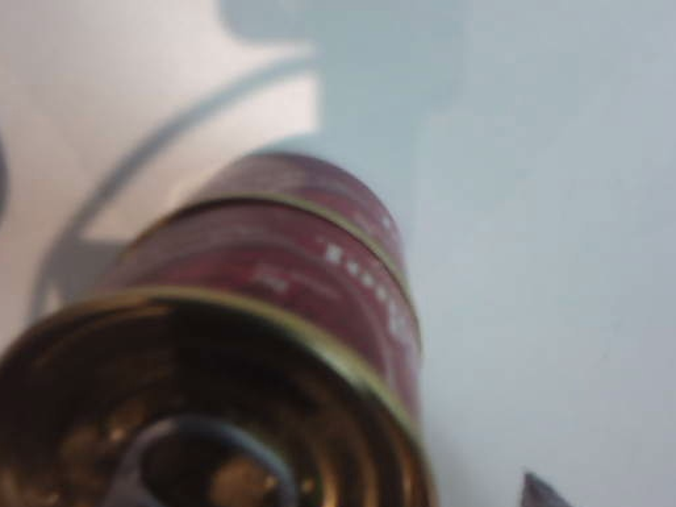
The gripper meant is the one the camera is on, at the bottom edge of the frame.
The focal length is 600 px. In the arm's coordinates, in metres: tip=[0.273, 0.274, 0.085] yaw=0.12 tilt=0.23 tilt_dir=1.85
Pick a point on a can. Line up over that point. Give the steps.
Can: at (240, 358)
Going straight down, the gripper lands at: (307, 340)
Offset right in the picture ≈ 0.000 m
Offset up in the picture ≈ 0.034 m (measured parallel to the ground, though from here the point appears below the landing spot)
Picture right, in the arm's axes = (cos(yaw), sin(yaw)) = (cos(0.12), sin(0.12)) = (0.993, 0.120)
Picture up, in the arm's axes = (-sin(yaw), cos(yaw)) = (-0.120, 0.993)
Move = offset right × picture right + offset up × picture up = 0.000 × (0.993, 0.120) + 0.034 × (-0.120, 0.993) = (-0.004, 0.034) m
New position = tip + move = (0.273, 0.274) + (-0.004, 0.034) = (0.269, 0.308) m
Length of the move = √((-0.004)² + 0.034²) = 0.034 m
Lined up before moving (within 0.02 m)? 0.034 ≥ 0.02, so no
